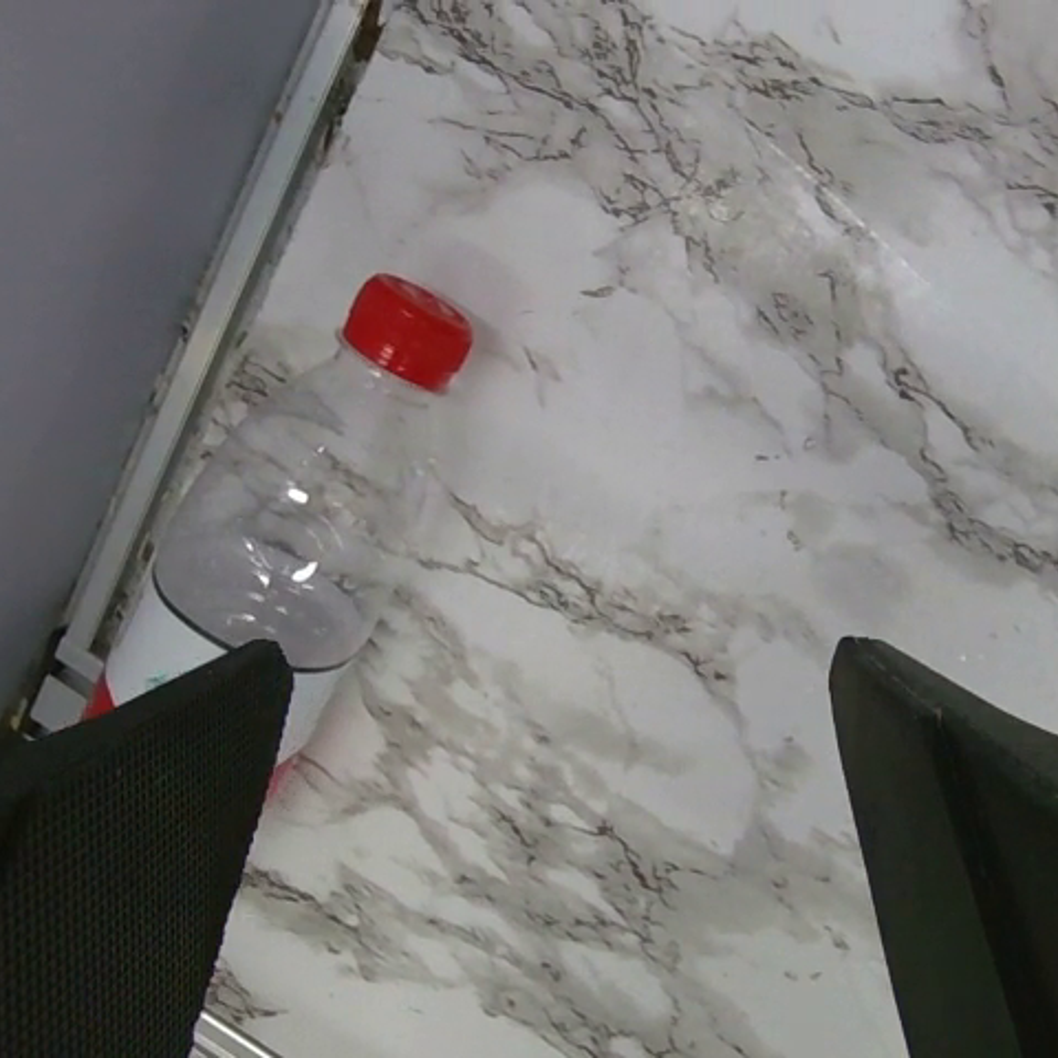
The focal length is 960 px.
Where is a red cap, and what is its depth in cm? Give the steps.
Pixel: (411, 331)
Edge pixels: (352, 303), (465, 359)
Span in pixels = sqrt((465 - 352)**2 + (359 - 303)**2) = 126 px
Physical span ~ 3.1 cm
Distance from the camera = focal length * physical span / span in pixels = 960 * 3.1 / 126 = 23.6 cm
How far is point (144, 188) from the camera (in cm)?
28.9
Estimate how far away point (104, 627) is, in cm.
35.9
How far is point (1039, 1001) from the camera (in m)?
0.083
